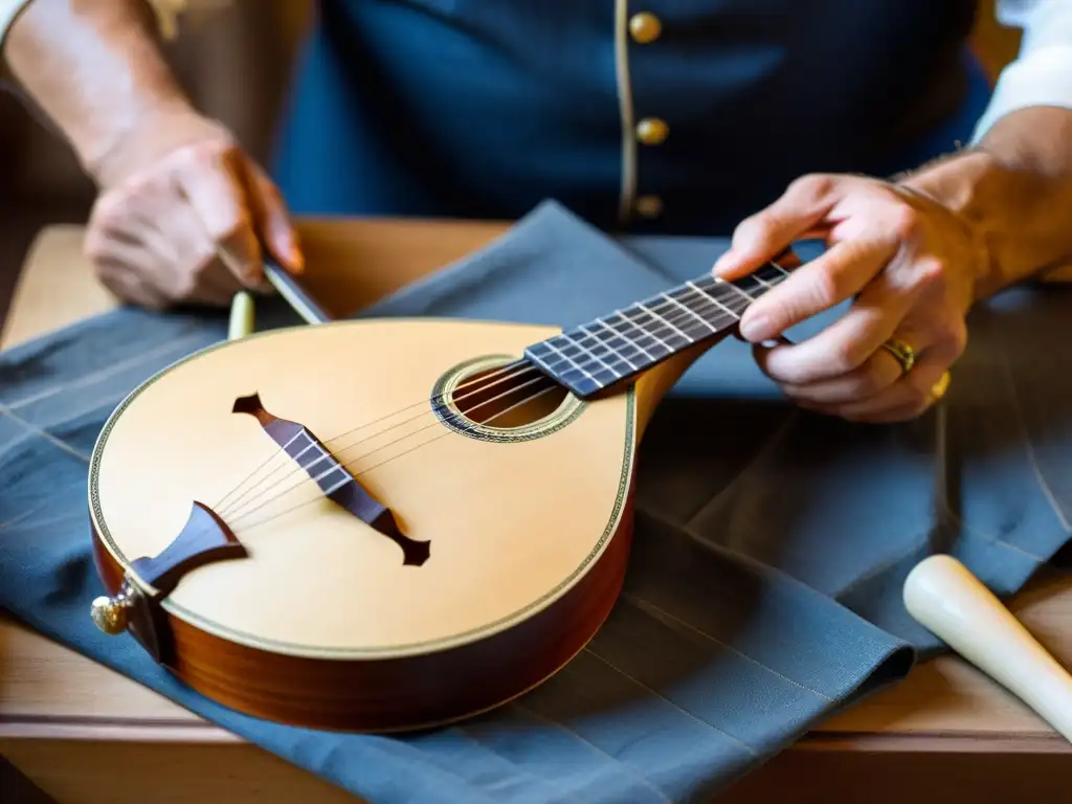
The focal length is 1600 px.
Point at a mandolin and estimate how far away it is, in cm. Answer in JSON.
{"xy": [388, 504], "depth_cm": 62.2}
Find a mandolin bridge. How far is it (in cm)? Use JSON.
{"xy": [333, 477], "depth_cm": 62.2}
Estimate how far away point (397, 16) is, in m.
0.916
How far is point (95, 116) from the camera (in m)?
0.849
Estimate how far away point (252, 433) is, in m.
0.647
